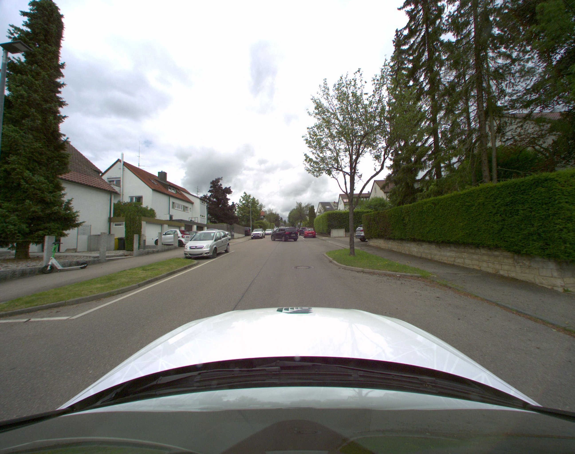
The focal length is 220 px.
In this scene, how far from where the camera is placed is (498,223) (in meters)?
5.64

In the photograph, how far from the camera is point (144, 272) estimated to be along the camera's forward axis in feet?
25.7

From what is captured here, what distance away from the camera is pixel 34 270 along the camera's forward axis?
25.4ft

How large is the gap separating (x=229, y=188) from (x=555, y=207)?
50.5 metres

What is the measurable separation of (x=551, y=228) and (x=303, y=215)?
6153cm

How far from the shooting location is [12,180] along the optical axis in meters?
8.72

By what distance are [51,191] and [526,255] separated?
1746cm

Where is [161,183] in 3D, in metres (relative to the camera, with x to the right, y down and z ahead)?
(-20.04, -6.39, 33.22)

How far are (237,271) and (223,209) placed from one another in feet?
137

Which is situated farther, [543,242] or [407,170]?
[407,170]

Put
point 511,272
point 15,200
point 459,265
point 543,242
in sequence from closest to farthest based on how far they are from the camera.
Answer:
1. point 543,242
2. point 511,272
3. point 459,265
4. point 15,200

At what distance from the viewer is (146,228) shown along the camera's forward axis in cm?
1903

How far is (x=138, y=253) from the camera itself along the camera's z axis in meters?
13.1

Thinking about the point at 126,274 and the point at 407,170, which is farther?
the point at 407,170

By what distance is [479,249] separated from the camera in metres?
6.64

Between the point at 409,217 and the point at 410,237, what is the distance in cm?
94

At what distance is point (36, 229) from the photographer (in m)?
9.09

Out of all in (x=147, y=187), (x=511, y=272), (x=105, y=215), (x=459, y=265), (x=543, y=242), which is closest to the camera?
(x=543, y=242)

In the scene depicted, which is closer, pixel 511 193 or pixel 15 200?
pixel 511 193

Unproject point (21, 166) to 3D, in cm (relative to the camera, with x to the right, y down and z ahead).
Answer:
(-1082, -234, 864)

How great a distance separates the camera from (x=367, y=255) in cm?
982

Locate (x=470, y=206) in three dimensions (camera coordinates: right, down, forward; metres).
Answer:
(5.39, -0.59, 6.48)

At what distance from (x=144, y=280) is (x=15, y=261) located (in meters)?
6.98
